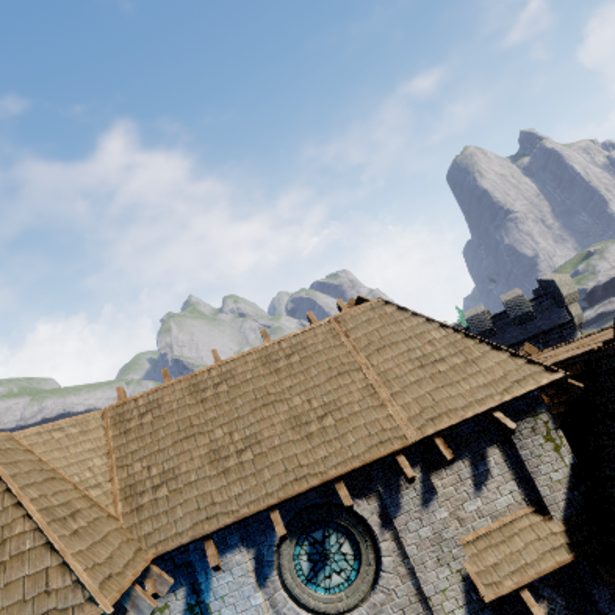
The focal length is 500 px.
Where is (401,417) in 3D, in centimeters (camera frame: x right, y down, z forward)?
(186, 228, 1033)

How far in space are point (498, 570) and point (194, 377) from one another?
7.33 metres

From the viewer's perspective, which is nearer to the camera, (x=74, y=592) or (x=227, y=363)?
(x=74, y=592)

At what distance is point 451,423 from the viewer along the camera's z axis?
10087 millimetres

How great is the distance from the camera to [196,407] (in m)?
11.1

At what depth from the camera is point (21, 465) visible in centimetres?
857

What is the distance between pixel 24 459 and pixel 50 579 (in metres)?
3.29

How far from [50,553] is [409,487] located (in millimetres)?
6486

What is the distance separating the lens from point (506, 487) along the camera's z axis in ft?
34.3

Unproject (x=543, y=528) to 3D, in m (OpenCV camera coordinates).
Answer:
(4.54, 4.35, 10.14)

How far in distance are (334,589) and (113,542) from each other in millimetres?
4321

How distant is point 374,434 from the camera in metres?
10.2

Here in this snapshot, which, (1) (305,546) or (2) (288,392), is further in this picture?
(2) (288,392)

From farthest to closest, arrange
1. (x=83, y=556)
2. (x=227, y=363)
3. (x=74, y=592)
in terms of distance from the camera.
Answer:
(x=227, y=363) > (x=83, y=556) > (x=74, y=592)

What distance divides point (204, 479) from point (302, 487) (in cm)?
202

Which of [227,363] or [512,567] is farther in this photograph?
[227,363]

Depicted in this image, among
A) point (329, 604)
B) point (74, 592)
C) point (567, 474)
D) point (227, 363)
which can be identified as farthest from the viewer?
point (227, 363)

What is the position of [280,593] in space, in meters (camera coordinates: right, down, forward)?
(-0.53, 5.41, 9.36)

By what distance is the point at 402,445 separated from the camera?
32.4 ft

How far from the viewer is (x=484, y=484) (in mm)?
10414

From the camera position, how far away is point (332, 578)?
9.79 metres

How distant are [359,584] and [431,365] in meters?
4.62

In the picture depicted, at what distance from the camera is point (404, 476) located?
385 inches
